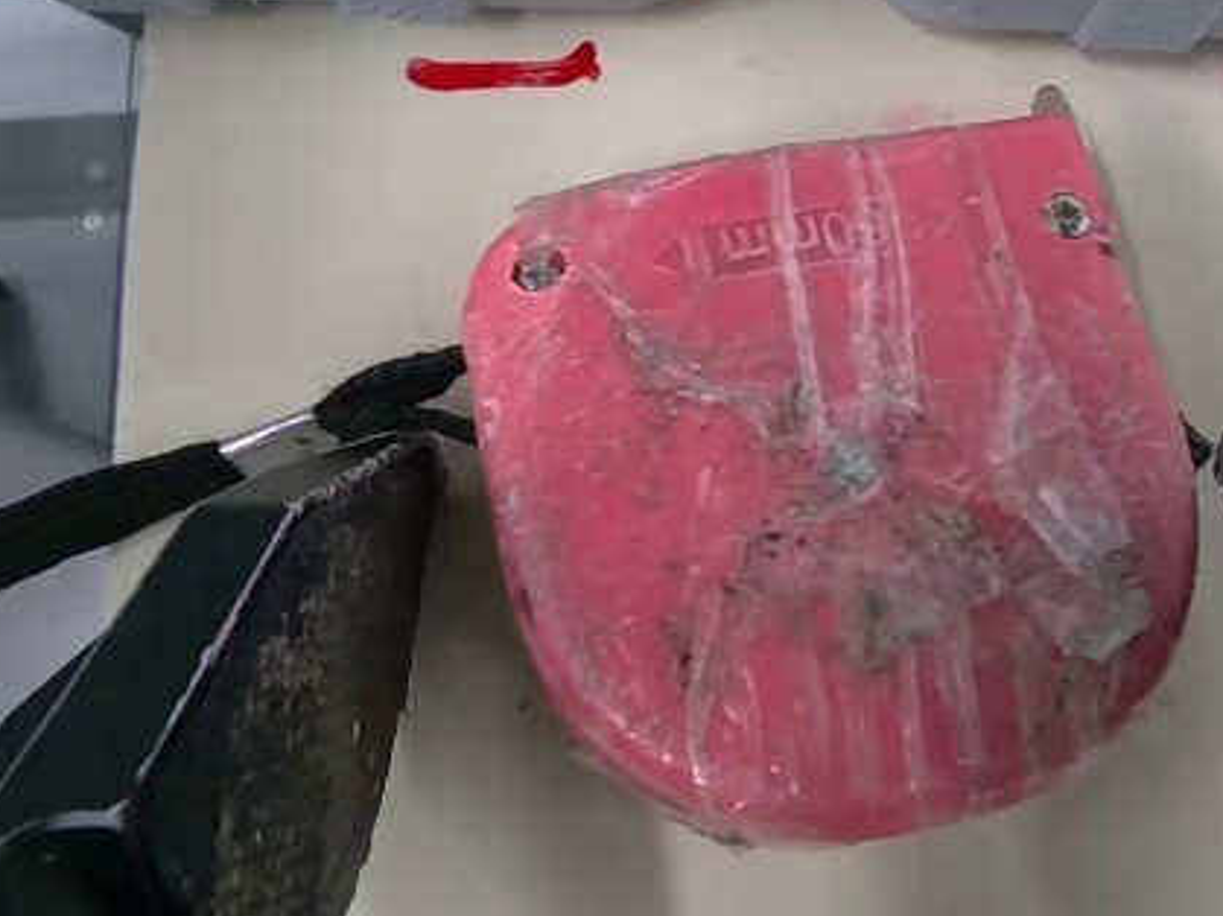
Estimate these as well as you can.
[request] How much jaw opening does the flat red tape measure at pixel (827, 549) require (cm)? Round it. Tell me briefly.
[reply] Maybe 5 centimeters.
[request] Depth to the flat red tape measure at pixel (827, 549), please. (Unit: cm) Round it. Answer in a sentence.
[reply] It's 8 centimeters away.
